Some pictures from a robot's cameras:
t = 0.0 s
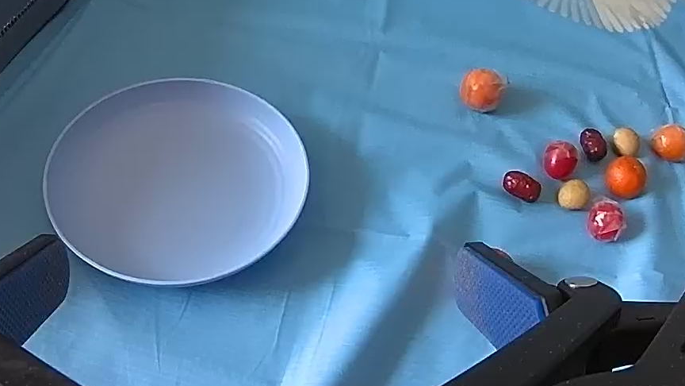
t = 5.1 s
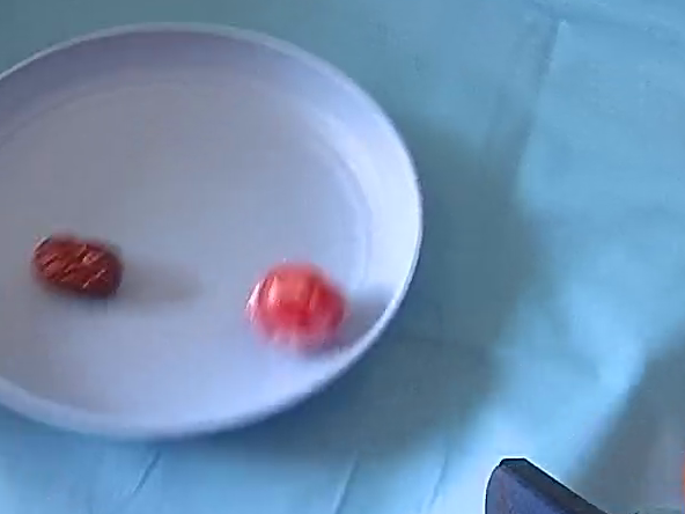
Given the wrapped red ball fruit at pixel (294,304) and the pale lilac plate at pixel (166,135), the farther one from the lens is the pale lilac plate.
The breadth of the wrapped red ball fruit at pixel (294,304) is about 1.3 in.
